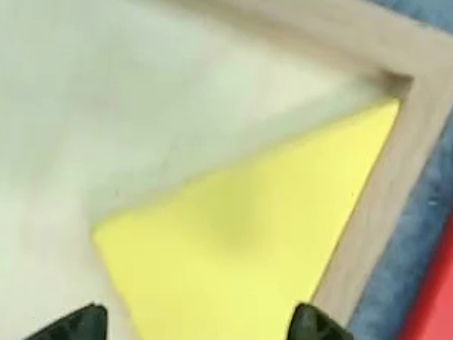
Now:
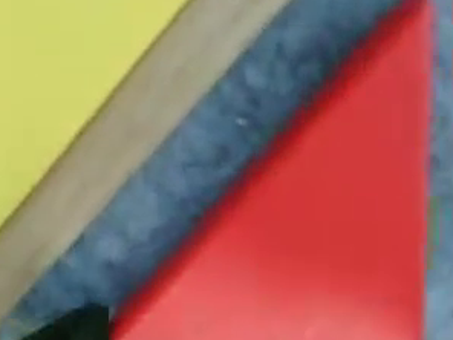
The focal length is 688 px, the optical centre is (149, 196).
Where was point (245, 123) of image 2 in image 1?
[435, 203]
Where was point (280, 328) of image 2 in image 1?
out of view
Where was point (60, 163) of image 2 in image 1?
[329, 265]
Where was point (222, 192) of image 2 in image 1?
[435, 253]
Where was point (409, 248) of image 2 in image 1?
out of view
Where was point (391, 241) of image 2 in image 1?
out of view
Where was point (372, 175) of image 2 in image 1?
out of view
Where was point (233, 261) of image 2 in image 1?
out of view
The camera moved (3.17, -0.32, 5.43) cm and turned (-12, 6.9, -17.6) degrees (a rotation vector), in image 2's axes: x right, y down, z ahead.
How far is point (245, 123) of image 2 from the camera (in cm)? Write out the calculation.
In image 1: (435, 203)
Lens distortion: small
With the camera's turn undone = (435, 203) rotated by (12, -6.9, 17.6) degrees = (351, 134)
Disparity in x = 351 − 245 = 106 px
Pixels from centre = 351 − 149 = 202 px
Depth = (focal length × move right − pixels from centre × move ahead) ÷ disparity = (688 × 3.17 − 202 × 5.43) ÷ 106 = (2180.96 − 1096.86) ÷ 106 = 1084.1 ÷ 106 = 10.2 cm
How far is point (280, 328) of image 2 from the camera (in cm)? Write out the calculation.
In image 1: out of view, so can't triangulate
Depth ≈ 10.6 cm
